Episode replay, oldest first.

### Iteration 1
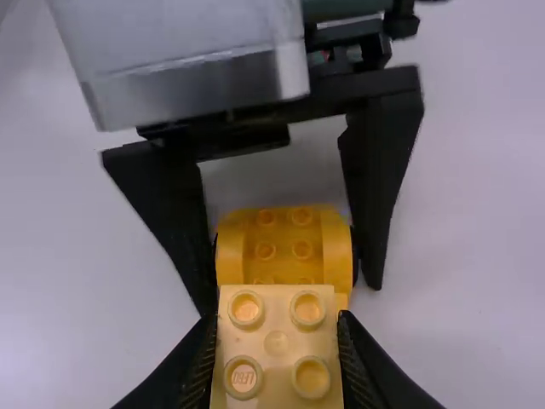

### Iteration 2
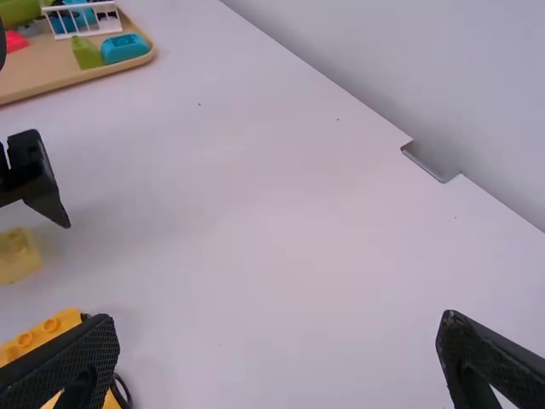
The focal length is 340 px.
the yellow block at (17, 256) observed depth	10.3 inches
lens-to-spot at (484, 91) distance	13.2 inches
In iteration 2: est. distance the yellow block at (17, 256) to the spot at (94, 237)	2.2 inches
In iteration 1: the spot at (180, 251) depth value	5.1 inches
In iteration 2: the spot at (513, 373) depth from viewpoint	2.6 inches
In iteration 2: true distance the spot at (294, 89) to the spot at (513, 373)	17.1 inches
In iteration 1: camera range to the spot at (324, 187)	7.4 inches
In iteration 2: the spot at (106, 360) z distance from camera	3.5 inches
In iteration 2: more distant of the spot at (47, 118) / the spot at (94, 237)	the spot at (47, 118)
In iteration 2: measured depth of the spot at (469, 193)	13.8 inches
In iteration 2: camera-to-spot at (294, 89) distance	17.8 inches
